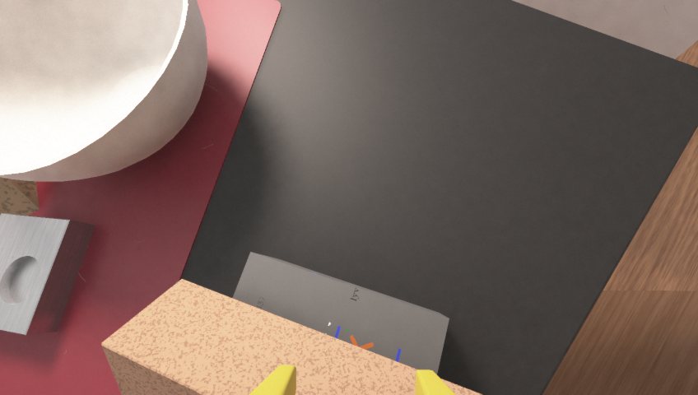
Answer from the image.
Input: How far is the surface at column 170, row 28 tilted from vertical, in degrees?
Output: 43°
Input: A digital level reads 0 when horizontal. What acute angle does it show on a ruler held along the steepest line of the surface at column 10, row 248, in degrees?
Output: 0°
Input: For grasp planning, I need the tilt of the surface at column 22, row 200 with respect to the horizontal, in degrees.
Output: 43°
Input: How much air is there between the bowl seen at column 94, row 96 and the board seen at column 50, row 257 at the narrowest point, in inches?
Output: 1.1 inches
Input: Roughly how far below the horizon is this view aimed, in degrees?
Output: 70°
